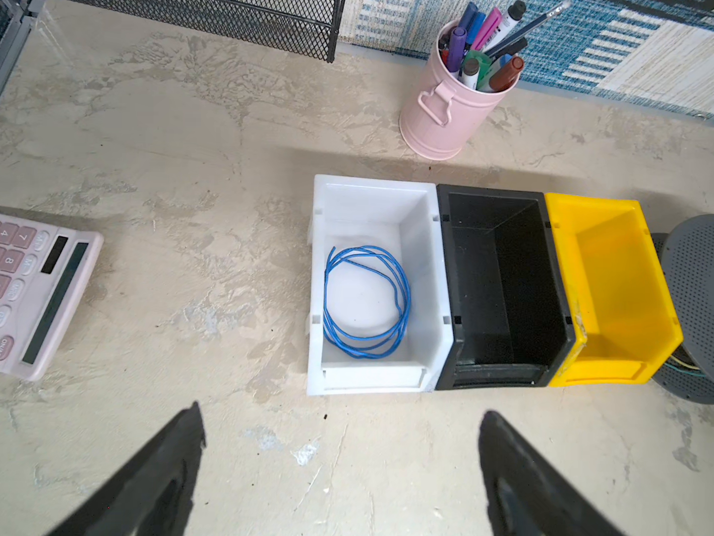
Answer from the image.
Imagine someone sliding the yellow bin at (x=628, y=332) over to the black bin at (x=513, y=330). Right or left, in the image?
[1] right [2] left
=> 2
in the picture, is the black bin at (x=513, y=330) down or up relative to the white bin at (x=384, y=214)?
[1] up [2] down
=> 2
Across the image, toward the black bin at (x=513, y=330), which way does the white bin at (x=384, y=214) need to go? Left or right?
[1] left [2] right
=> 2
